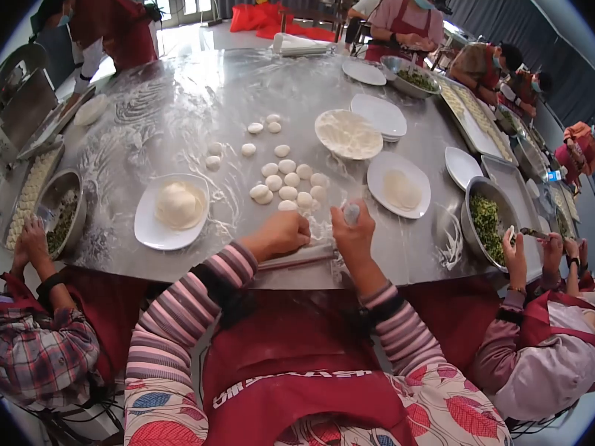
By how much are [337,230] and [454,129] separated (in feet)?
2.657

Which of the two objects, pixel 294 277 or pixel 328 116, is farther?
pixel 328 116

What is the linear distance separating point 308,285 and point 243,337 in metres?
0.163

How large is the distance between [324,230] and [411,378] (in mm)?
331

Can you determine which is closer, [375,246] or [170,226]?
[170,226]

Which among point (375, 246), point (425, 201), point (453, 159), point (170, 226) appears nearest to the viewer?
point (170, 226)

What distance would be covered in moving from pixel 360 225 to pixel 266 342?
265mm

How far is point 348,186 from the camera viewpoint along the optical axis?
0.526 m

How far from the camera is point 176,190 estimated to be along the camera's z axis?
1.498ft

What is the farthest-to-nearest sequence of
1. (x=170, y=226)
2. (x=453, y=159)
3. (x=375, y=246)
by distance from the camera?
(x=453, y=159), (x=375, y=246), (x=170, y=226)

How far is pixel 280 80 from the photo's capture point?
683mm

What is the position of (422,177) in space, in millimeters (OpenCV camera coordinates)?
(343, -127, 554)

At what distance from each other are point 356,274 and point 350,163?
302 mm

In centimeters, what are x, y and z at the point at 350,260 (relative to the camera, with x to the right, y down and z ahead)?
(8.9, 6.2, 37.2)

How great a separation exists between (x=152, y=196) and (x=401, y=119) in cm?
73.6

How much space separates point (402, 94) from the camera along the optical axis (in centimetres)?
76.2

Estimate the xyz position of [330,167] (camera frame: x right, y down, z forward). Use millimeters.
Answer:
(80, -135, 541)

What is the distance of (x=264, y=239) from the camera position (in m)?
0.333

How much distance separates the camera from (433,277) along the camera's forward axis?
460 mm

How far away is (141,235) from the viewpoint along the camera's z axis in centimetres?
40.5

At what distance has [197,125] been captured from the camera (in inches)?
22.35

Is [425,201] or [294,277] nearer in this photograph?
[294,277]

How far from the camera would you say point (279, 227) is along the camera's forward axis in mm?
351
